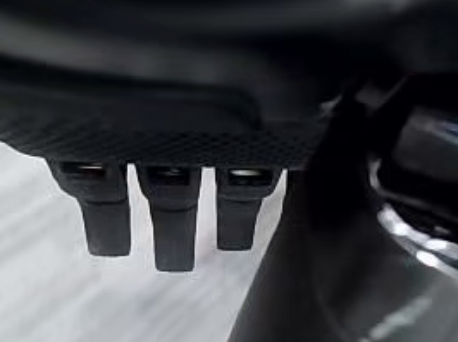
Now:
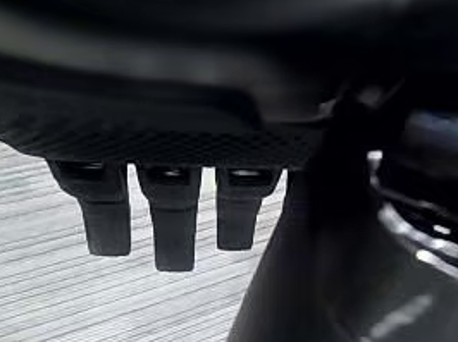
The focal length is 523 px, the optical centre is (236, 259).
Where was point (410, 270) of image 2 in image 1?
on the gripper
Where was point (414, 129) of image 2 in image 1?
on the gripper
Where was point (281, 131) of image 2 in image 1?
on the gripper
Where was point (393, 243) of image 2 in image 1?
on the gripper
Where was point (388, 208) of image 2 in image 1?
on the gripper
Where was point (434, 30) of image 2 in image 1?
on the gripper
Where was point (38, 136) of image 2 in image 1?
on the gripper
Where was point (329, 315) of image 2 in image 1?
on the gripper
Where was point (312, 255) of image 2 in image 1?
on the gripper
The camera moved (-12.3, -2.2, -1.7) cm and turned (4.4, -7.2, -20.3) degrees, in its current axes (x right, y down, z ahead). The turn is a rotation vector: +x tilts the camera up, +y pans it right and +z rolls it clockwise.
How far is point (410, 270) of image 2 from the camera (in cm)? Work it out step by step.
Same point in image 1: it moves with the camera, so can't triangulate
Depth by eye ≈ 6.0 cm
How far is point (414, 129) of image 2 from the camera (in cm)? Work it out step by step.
Same point in image 1: it moves with the camera, so can't triangulate
Depth by eye ≈ 6.1 cm
